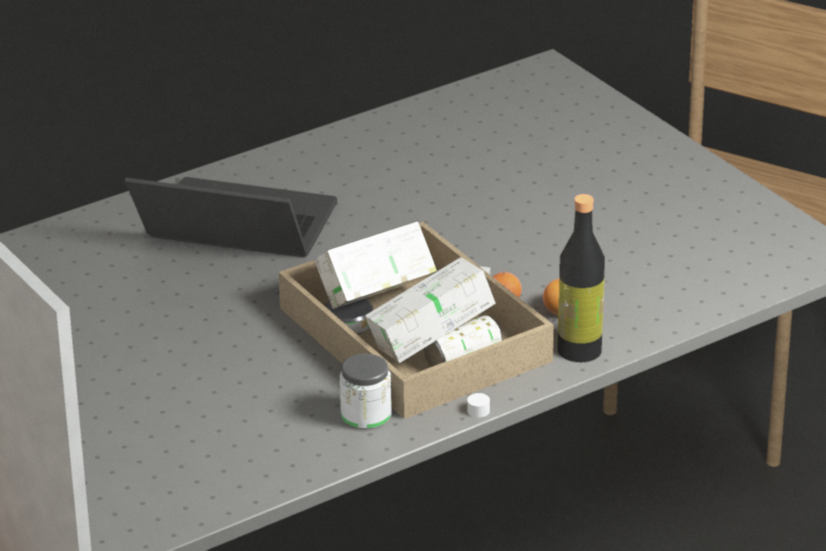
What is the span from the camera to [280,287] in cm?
477.5

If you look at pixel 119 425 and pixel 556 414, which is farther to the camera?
pixel 556 414

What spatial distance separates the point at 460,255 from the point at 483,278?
21.5 cm

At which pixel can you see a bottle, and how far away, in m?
(581, 289), 4.572 m

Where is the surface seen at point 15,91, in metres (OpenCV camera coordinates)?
(-1.029, -0.476, 7.108)

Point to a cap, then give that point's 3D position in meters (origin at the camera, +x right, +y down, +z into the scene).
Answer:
(478,405), at (0.108, 0.213, 4.510)

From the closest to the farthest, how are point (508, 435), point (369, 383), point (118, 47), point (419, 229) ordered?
point (369, 383) → point (419, 229) → point (508, 435) → point (118, 47)

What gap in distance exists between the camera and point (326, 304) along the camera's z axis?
4.74 m

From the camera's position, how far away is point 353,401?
4.46 m

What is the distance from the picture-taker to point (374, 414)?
447.7 cm

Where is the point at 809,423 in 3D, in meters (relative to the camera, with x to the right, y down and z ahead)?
(0.844, 0.315, 5.844)

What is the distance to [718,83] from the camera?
5802 mm

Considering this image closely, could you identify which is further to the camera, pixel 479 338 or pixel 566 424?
pixel 566 424

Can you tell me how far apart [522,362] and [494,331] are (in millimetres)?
71

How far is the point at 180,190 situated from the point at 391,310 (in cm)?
49.2

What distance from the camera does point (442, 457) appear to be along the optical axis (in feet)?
18.87

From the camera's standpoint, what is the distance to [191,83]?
7.14m

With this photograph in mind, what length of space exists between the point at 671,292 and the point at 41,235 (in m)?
1.15

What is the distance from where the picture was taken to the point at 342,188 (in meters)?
5.14
